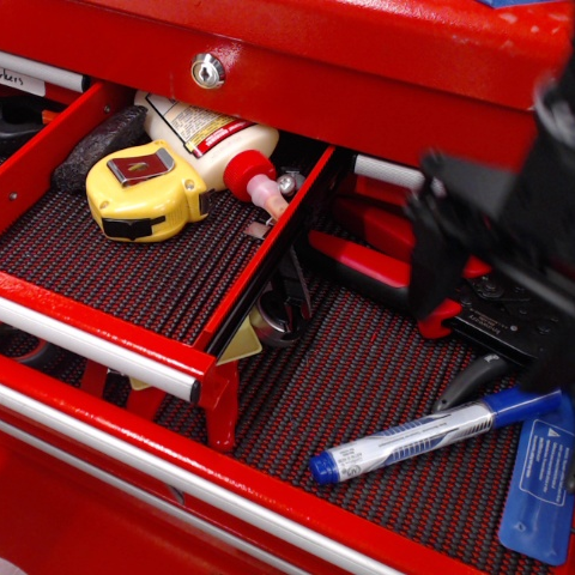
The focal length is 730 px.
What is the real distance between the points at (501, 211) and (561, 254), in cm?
2.4
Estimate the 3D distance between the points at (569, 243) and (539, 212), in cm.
1.4
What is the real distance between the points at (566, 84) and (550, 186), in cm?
3.2
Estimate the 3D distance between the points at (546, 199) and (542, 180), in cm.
0.7
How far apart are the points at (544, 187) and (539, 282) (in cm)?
4.2
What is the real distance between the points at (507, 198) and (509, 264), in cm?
3.1
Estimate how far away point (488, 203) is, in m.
0.26
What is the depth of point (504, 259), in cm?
26.7
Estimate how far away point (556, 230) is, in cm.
23.8
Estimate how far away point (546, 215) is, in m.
0.24
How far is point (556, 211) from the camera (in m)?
0.23
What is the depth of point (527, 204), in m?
0.24
